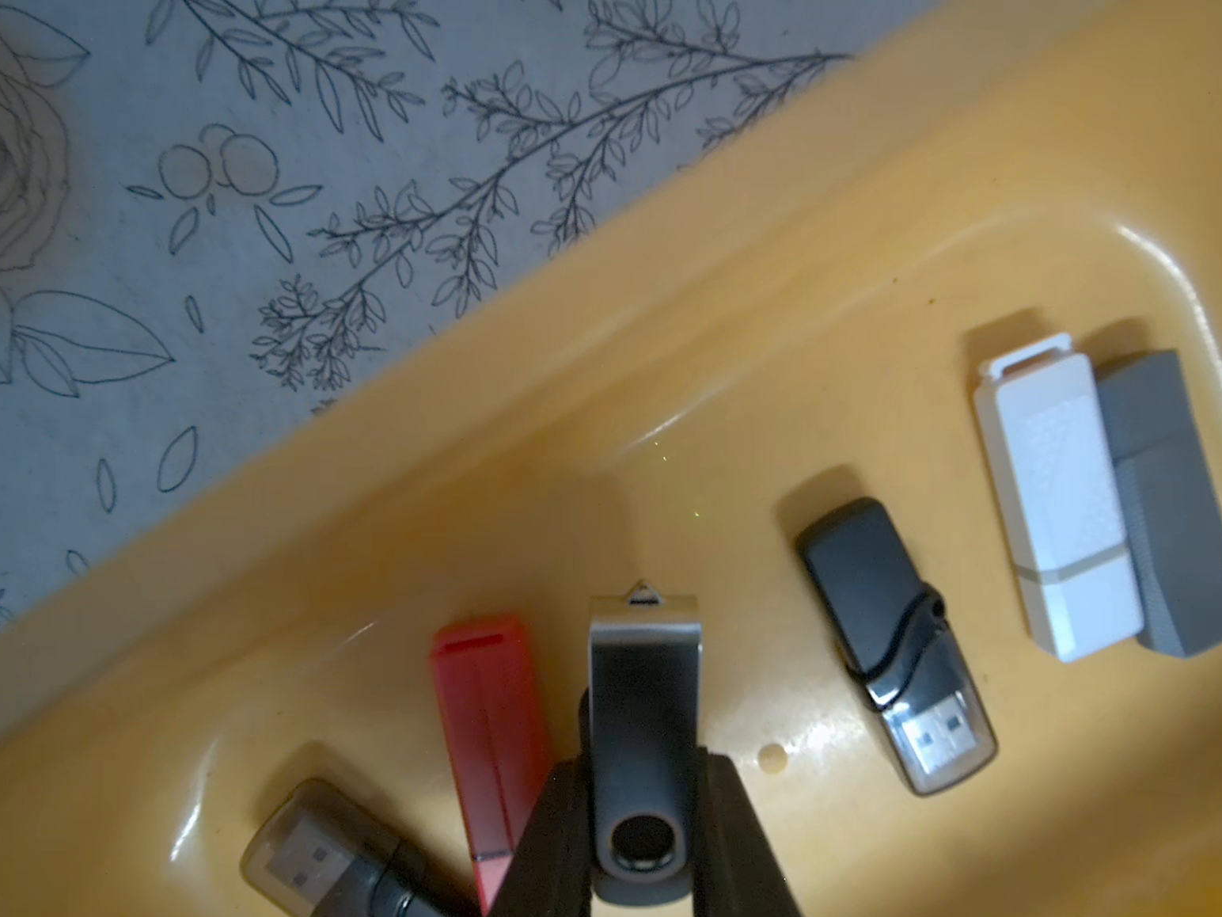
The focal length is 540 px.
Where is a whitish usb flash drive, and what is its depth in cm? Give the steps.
Pixel: (1037, 393)
Edges: (1024, 348), (1095, 651)
Size in the image = sqrt((1095 - 1024)^2 + (651 - 348)^2) = 311 px
Actual size ≈ 5.5 cm
Distance = focal length * actual size / size in the image = 540 * 5.5 / 311 = 9.5 cm
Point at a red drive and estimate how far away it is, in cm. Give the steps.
Pixel: (483, 664)
Edges: (454, 772), (551, 751)
Size in the image = sqrt((551 - 454)^2 + (772 - 751)^2) = 99 px
Actual size ≈ 1.7 cm
Distance = focal length * actual size / size in the image = 540 * 1.7 / 99 = 9.3 cm
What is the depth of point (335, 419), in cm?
9.5
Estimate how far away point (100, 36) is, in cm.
8.5
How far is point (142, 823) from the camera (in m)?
0.10
